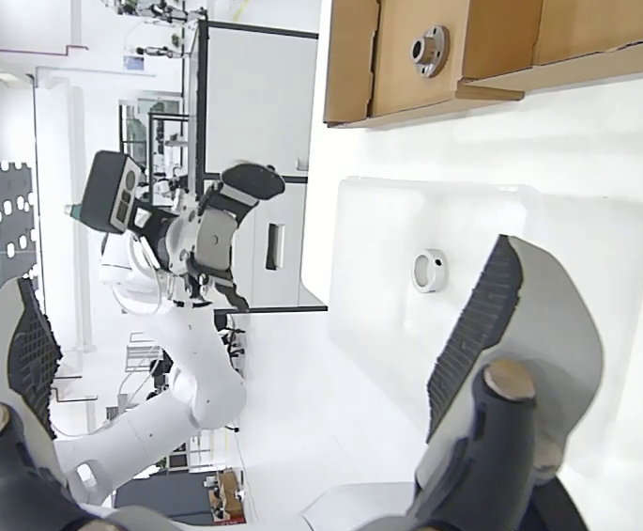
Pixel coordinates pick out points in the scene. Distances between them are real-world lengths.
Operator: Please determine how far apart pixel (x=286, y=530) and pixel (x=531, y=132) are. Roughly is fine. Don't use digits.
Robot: Four hundred forty-seven millimetres.
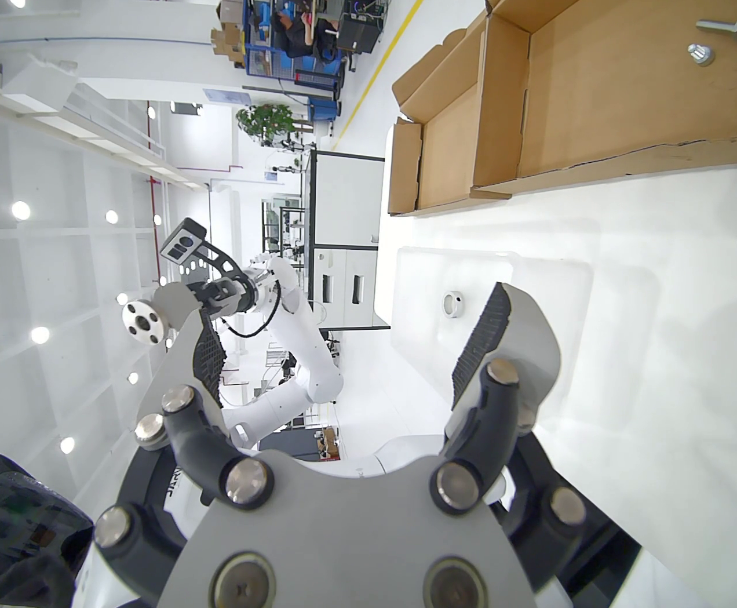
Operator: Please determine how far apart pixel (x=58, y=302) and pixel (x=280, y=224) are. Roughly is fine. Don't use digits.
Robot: Three thousand five hundred thirty millimetres.
